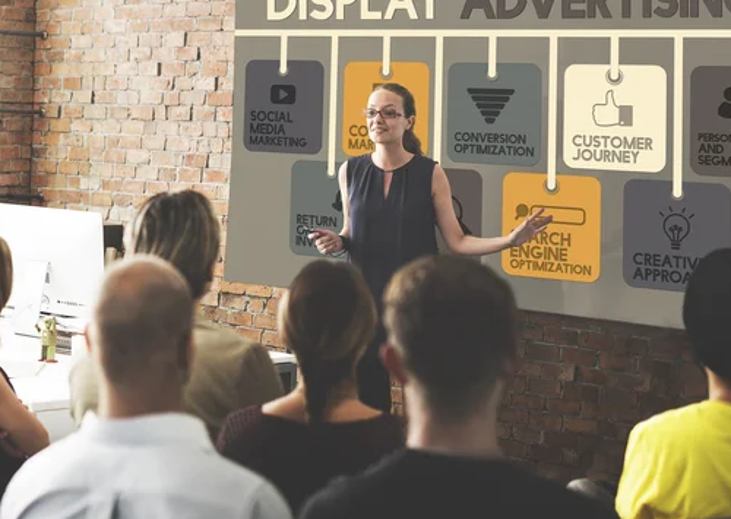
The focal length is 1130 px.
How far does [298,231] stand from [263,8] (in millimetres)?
952

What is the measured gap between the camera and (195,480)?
1.55 m

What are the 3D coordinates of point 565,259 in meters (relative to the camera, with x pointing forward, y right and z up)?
(4.09, 0.72, 0.00)

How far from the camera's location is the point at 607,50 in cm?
395

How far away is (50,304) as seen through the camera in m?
4.03

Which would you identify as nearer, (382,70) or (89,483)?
(89,483)

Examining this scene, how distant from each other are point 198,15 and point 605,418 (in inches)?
110

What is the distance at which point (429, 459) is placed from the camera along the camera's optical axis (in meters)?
1.35

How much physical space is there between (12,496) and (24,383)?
197 cm

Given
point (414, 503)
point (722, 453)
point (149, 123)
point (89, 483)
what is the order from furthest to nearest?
point (149, 123), point (722, 453), point (89, 483), point (414, 503)

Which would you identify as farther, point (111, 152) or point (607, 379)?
point (111, 152)

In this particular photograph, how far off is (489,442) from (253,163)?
3.55 metres

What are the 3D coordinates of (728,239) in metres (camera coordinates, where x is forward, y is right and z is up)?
(3.72, 1.20, 0.07)

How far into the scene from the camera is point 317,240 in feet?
13.4

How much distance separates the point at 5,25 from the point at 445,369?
542cm

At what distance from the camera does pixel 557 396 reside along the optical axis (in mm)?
4506

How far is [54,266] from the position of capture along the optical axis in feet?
13.0

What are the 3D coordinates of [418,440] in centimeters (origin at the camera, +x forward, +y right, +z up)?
(140, 7, -22)

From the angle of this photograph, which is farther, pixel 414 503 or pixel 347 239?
pixel 347 239

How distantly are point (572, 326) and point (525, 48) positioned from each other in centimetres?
110

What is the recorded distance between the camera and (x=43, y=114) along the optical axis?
6.33m

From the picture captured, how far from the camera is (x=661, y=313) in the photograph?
388 centimetres

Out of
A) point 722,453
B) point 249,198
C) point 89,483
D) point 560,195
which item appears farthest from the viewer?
point 249,198
